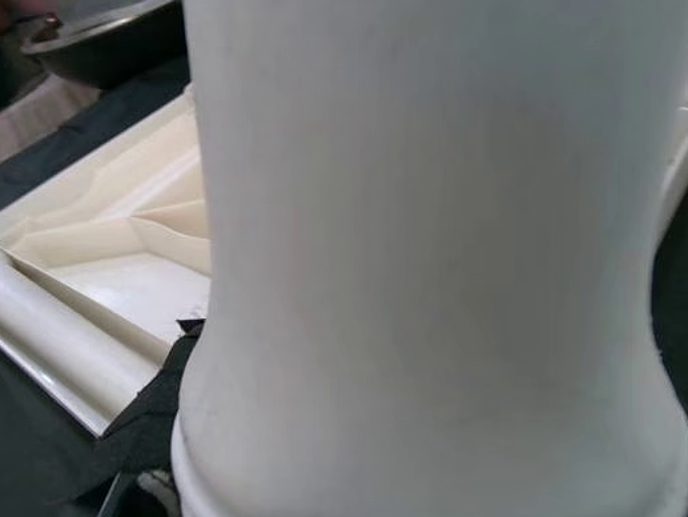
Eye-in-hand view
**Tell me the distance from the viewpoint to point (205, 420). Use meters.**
It's about 0.062 m away.

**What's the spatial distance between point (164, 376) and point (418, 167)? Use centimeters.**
That's roughly 4.3 cm.

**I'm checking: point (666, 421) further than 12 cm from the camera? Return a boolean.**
False

